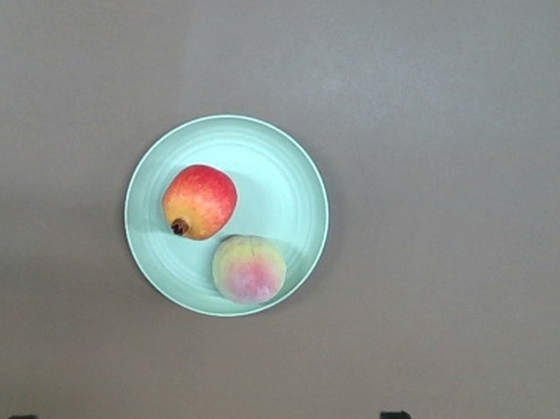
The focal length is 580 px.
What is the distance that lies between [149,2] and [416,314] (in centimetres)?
46.6

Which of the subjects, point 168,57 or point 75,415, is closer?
point 168,57

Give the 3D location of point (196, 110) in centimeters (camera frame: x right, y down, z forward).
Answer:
(-9.3, -11.0, 63.9)

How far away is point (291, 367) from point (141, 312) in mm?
189

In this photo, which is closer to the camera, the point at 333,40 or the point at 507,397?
the point at 333,40

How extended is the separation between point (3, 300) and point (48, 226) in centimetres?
10.5

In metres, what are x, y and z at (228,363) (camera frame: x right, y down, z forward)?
(-0.062, 0.183, 0.680)

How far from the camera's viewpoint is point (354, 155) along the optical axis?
2.149 ft

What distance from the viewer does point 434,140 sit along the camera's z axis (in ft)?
2.155

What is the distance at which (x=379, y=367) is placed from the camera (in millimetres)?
690

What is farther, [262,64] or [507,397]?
[507,397]

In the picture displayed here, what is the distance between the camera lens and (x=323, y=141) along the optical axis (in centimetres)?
65.1

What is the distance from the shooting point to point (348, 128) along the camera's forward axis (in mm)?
650

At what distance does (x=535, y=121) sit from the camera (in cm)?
66.0

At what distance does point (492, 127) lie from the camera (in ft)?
2.158

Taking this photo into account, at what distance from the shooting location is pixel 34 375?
669mm

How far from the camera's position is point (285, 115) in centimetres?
64.5

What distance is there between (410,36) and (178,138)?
10.96 inches

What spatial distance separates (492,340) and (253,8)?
474mm

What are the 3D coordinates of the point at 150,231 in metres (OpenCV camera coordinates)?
(-0.147, 0.024, 0.645)

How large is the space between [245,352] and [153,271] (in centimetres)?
14.7
